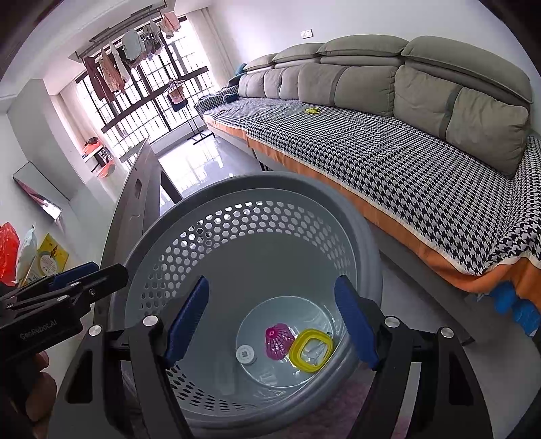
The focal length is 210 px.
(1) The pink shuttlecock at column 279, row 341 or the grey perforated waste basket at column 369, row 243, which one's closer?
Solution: In the depth comparison of the grey perforated waste basket at column 369, row 243 and the pink shuttlecock at column 279, row 341, the closer one is the grey perforated waste basket.
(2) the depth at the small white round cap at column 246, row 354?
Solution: The distance from the camera to the small white round cap at column 246, row 354 is 29 centimeters.
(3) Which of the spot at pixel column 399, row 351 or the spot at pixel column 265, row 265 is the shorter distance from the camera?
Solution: Checking the spot at pixel column 399, row 351 against the spot at pixel column 265, row 265, the one with less depth is the spot at pixel column 399, row 351.
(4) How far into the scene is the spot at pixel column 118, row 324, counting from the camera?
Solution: The distance from the camera to the spot at pixel column 118, row 324 is 15 centimeters.
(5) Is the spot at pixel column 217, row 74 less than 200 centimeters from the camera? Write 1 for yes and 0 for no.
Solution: 0
